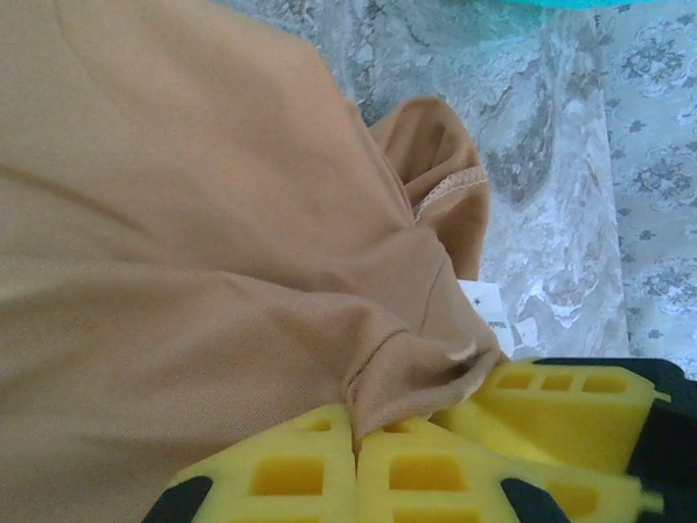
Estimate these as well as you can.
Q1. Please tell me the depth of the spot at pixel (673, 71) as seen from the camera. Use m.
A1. I'd estimate 0.425 meters.

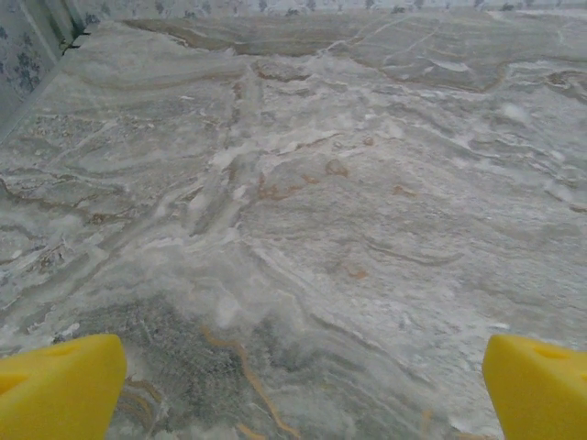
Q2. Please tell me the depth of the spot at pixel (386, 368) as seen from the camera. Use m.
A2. I'd estimate 0.151 meters.

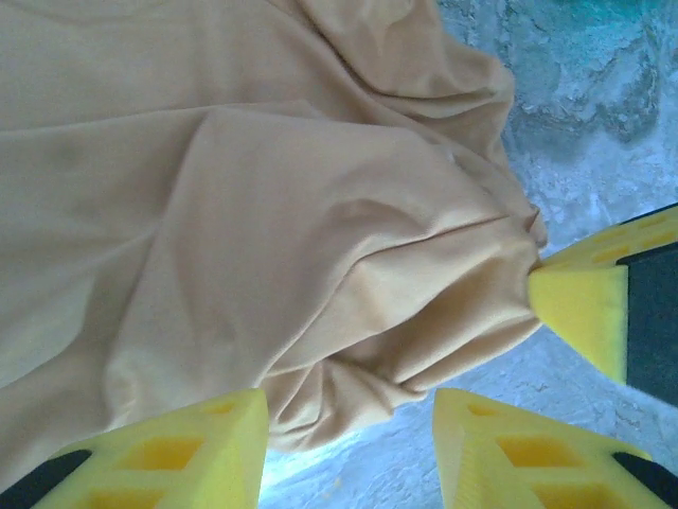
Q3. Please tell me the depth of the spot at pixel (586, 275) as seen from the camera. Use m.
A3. I'd estimate 0.114 meters.

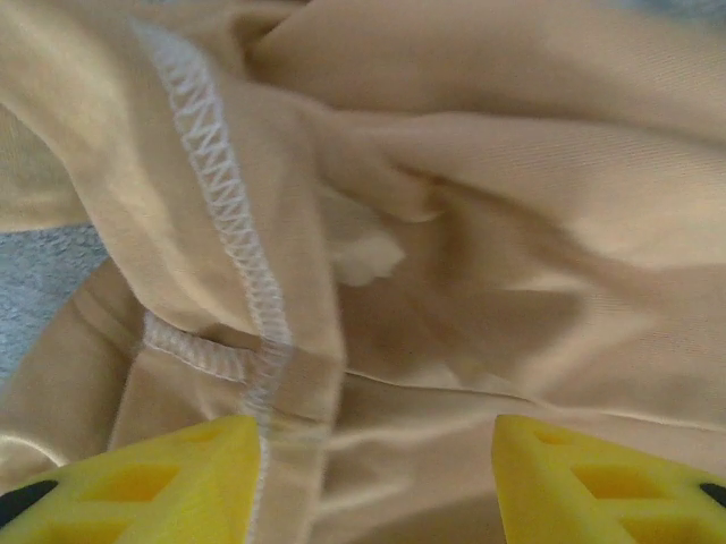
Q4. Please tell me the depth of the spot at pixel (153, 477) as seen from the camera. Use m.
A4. I'd estimate 0.072 meters.

